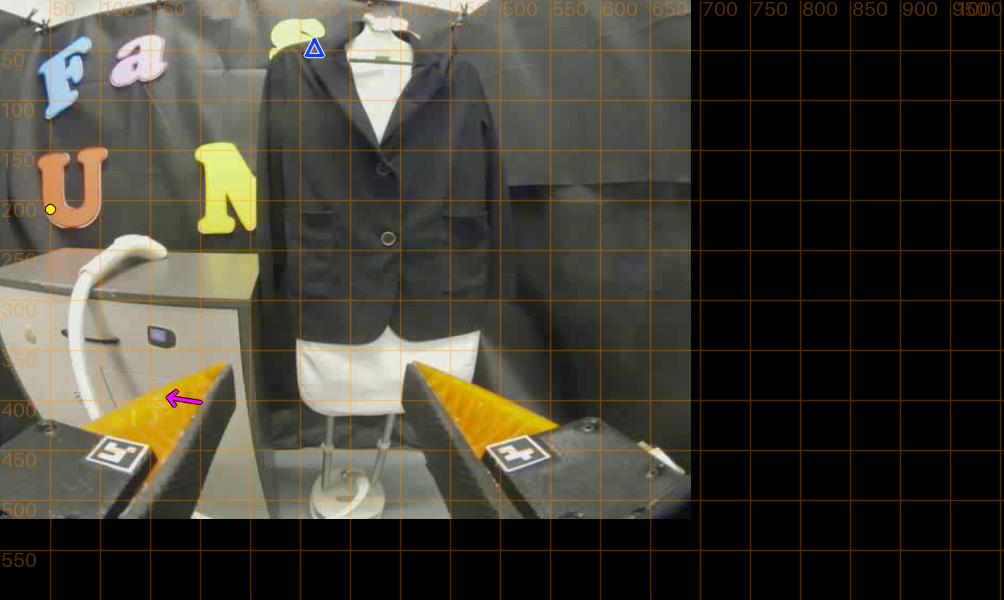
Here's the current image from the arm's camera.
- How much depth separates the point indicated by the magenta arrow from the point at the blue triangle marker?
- My estimate is 16.4 inches.
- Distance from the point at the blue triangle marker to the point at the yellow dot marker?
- My estimate is 39.8 inches.
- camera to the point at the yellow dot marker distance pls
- Estimated at 31.8 inches.
